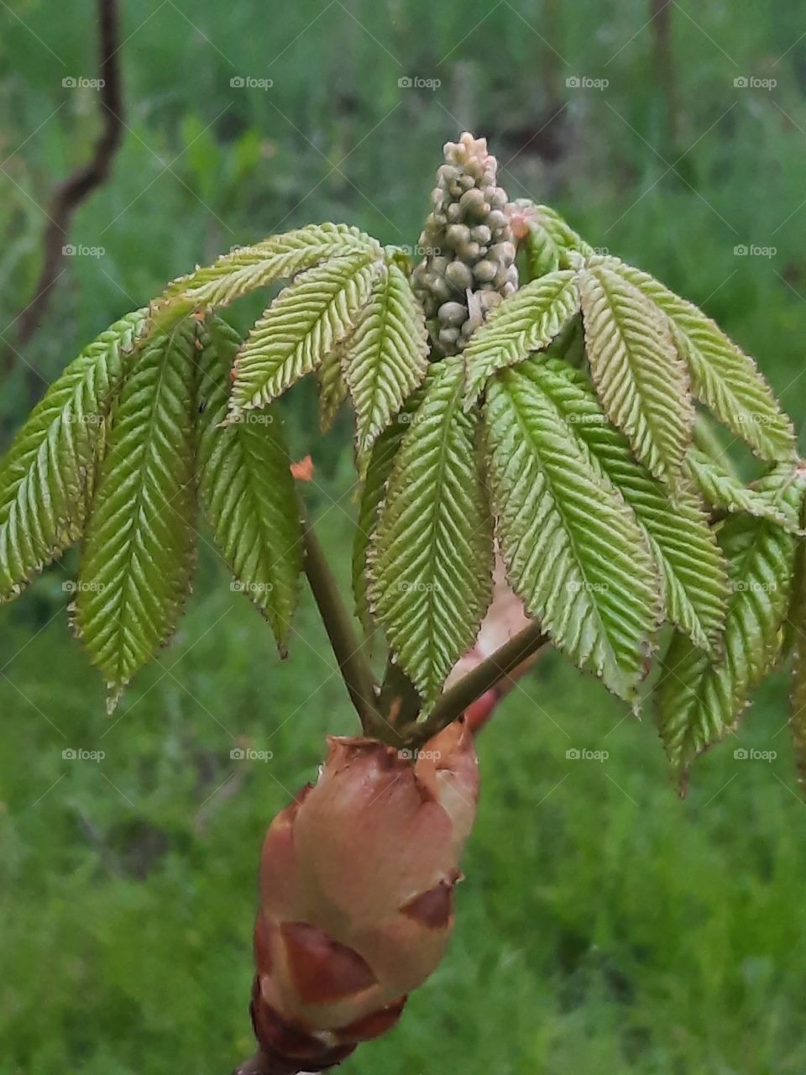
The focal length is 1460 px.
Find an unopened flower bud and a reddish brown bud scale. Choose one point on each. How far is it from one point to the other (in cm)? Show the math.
Unopened flower bud: at (464, 243), depth ≈ 14.3 cm
Reddish brown bud scale: at (358, 895), depth ≈ 15.5 cm
Gap in the image plane ≈ 6.8 cm
Depth gap = 15.5 - 14.3 = 1.2 cm
Total distance = √(gap in the image plane² + depth gap²) = √(6.8² + 1.2²) = 6.9 cm
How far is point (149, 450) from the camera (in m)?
0.141
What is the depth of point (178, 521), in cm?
14.3
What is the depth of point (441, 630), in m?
0.133
